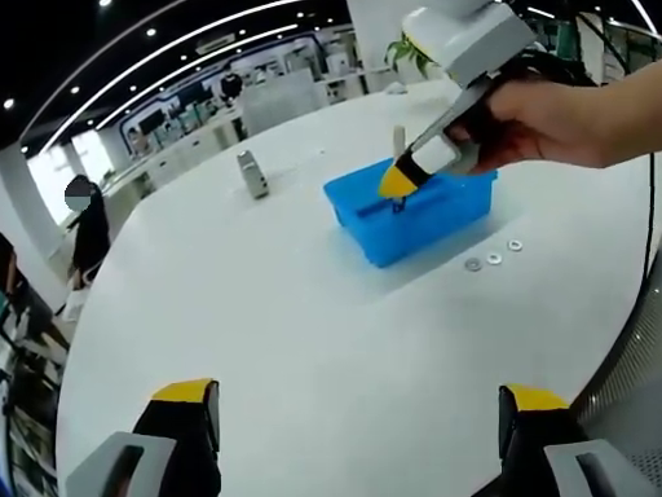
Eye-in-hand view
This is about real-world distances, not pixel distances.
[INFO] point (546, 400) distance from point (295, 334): 206 millimetres
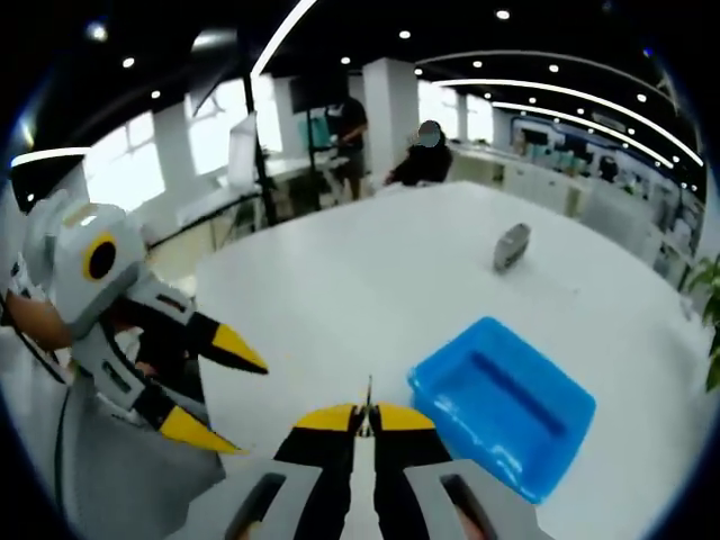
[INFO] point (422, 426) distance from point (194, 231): 4339 millimetres
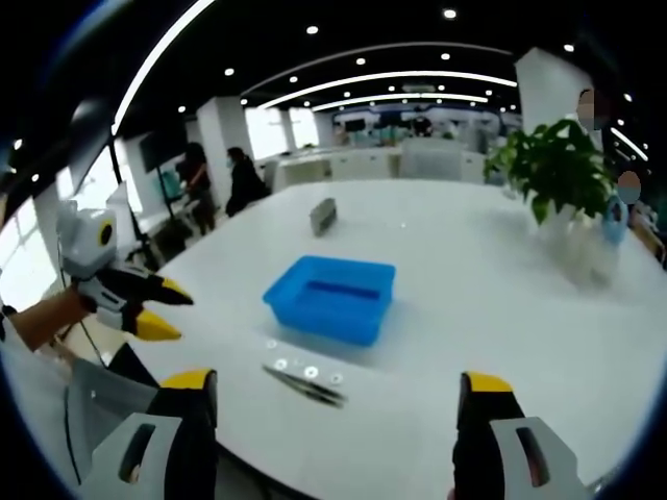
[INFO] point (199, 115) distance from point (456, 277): 4026 millimetres
